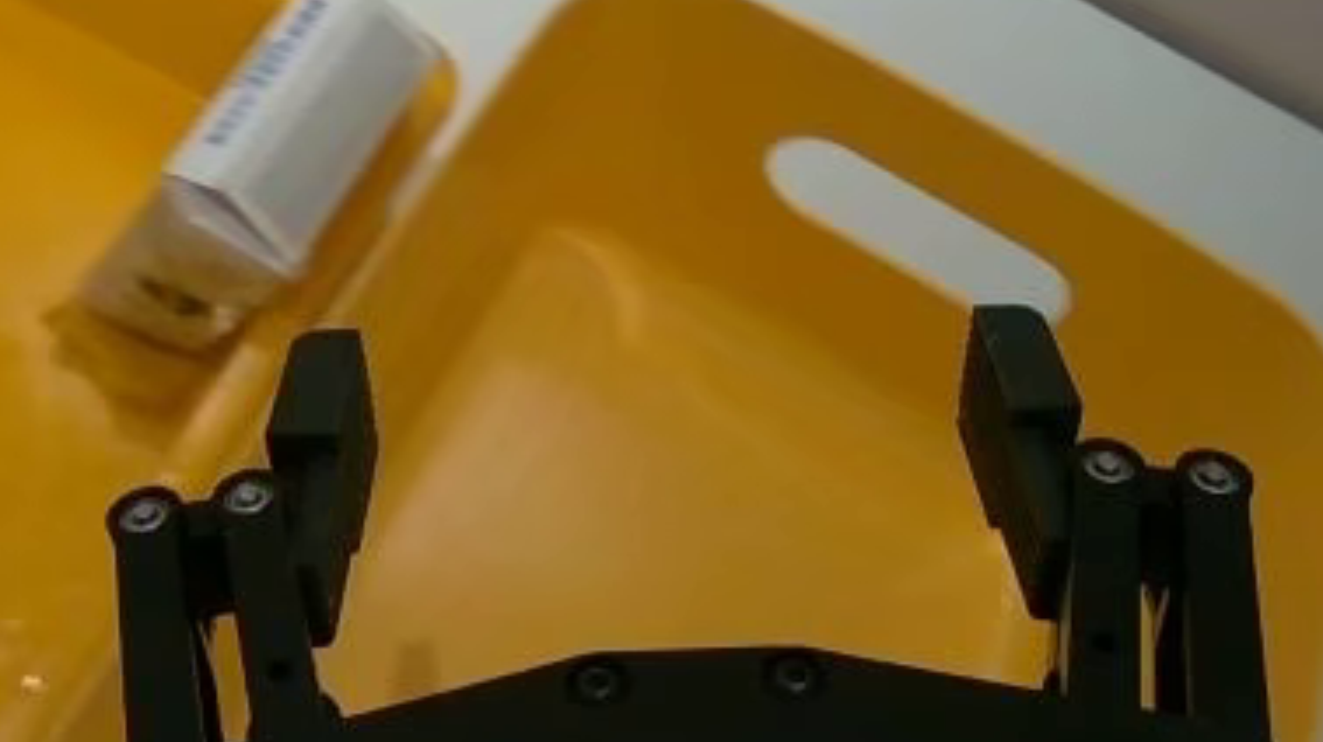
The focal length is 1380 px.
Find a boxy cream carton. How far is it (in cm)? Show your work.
Position in the image: (295, 124)
Endpoints: (194, 122), (330, 216)
Size in the image = √((330 − 194)² + (216 − 122)²) = 165 px
True size ≈ 3.2 cm
Distance = focal length × true size / size in the image = 1380 × 3.2 / 165 = 26.8 cm
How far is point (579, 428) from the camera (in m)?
0.369
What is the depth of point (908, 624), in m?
0.368
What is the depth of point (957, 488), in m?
0.387
